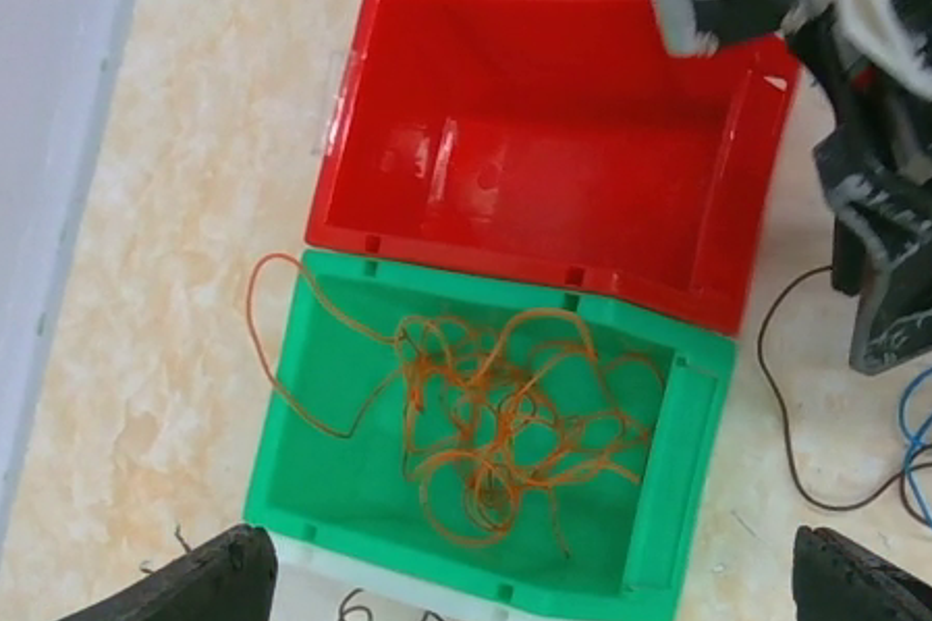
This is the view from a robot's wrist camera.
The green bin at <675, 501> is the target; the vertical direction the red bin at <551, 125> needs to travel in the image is down.
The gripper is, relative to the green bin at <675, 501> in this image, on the left.
